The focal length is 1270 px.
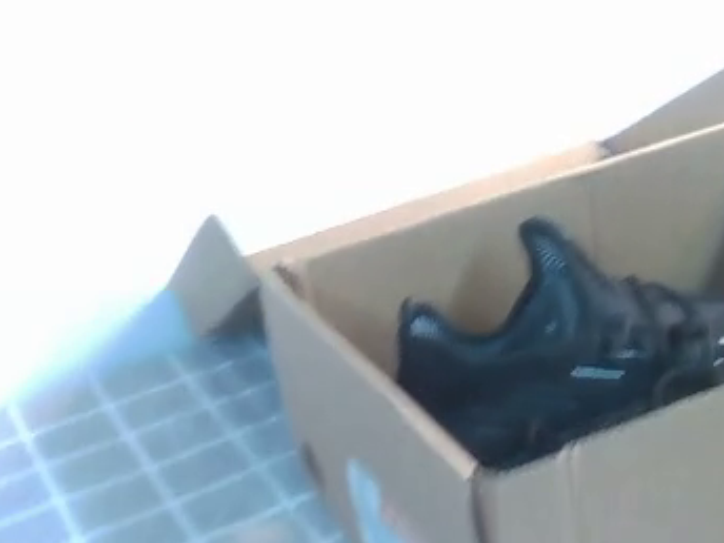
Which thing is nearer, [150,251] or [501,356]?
[501,356]

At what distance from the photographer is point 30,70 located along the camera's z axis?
0.689 metres

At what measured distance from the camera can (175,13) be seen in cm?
71.1

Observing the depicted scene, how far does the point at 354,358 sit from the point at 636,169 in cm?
23.7

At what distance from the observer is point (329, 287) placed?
622 mm

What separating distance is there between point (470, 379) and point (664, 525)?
139mm

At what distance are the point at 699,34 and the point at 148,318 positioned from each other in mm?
426

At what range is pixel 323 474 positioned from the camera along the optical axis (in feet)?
1.952

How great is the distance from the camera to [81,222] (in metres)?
0.734

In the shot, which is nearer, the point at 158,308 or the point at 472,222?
the point at 472,222

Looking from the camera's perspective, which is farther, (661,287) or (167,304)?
(167,304)

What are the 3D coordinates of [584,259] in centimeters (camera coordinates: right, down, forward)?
(10.6, -0.5, 60.4)

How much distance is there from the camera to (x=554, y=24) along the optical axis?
0.824m

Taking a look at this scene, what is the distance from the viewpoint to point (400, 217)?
0.681 metres

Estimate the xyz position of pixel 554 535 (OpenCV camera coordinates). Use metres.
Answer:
(0.068, 0.093, 0.448)

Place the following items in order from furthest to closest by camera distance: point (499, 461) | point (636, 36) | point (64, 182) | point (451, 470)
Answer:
point (636, 36) → point (64, 182) → point (499, 461) → point (451, 470)

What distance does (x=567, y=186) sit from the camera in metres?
0.658

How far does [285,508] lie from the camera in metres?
0.632

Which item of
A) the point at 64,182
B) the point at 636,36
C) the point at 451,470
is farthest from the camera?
the point at 636,36

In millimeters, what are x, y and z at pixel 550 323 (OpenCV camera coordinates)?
(89, 25, 600)

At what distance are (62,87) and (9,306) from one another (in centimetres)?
12.8

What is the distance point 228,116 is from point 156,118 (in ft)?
0.138

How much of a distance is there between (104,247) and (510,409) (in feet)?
0.904
